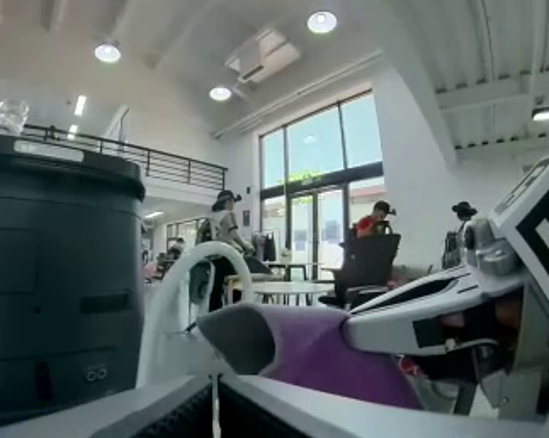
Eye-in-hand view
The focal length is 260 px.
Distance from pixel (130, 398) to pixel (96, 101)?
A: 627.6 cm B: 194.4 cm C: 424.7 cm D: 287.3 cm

A

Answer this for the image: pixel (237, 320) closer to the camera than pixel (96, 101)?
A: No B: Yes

B

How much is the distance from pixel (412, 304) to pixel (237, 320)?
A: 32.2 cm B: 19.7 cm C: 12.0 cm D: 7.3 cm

C

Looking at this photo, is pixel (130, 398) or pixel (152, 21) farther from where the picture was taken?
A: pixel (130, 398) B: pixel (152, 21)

B

